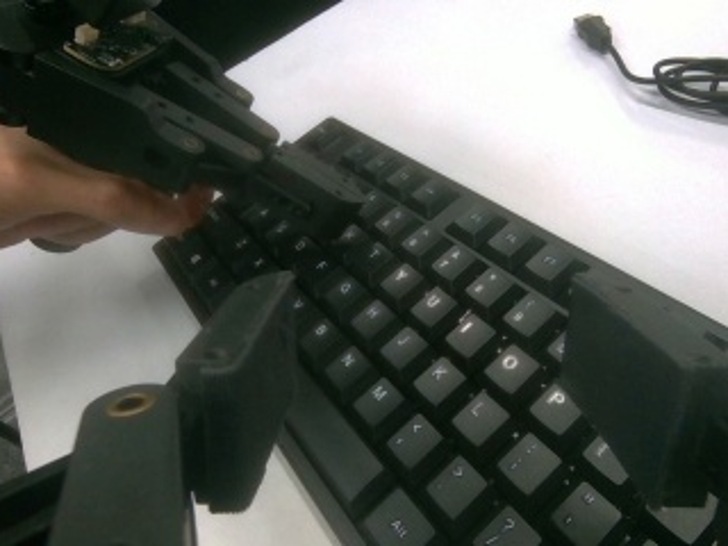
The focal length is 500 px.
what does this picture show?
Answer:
it shows dark robot gripper parts over a black keyboard on a white surface, with a hand at the left and a black cable at the top right.
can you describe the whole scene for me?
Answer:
a black keyboard sits at an angle on a white surface, with dark gripper parts reaching in over it from the left and right. a person's hand is at the left edge, near the end of the keyboard. a coiled black cable with a plug lies in the upper right.
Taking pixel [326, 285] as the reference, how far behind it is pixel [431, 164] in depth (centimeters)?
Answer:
6.4
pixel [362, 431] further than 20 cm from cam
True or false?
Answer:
false
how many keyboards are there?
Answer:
there's one keyboard.
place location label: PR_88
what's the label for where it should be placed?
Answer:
PR_88
